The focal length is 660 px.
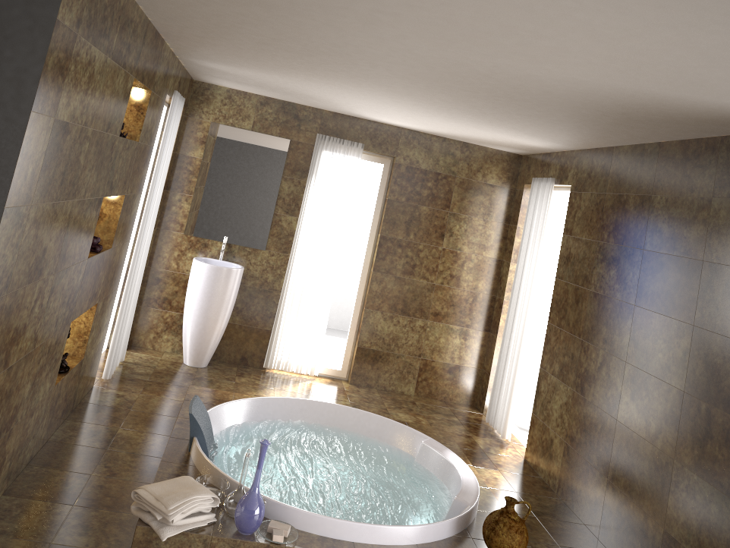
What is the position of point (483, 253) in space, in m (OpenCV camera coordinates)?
(1.18, -0.20, 6.64)

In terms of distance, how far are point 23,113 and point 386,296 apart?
4542 mm

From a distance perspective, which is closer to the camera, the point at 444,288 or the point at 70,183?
the point at 70,183

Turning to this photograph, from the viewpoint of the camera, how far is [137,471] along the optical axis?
13.1ft

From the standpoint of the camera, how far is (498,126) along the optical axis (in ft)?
16.4

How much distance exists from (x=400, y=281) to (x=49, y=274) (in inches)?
152

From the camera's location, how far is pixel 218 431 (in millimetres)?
4550

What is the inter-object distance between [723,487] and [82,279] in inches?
137

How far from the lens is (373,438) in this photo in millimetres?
5101

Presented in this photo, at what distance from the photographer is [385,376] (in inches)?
262

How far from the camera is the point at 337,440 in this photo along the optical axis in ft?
16.0

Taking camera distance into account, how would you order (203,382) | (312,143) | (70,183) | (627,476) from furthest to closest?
(312,143), (203,382), (627,476), (70,183)

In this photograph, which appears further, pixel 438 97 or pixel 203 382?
pixel 203 382

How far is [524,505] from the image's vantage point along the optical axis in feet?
15.6

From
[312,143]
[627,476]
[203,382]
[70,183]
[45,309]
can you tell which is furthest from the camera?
[312,143]

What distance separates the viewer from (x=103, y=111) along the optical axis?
3264 millimetres

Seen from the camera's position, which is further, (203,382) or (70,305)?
(203,382)

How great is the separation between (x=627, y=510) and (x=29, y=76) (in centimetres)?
393

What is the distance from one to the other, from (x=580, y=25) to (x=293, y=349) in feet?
15.4

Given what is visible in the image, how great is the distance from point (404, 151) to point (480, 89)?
2659 millimetres

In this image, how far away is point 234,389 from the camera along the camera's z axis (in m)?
5.72

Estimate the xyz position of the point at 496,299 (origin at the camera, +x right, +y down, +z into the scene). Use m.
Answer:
(1.30, 0.23, 6.70)

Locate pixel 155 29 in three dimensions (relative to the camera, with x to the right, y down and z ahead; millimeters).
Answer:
(-1317, -1496, 3876)
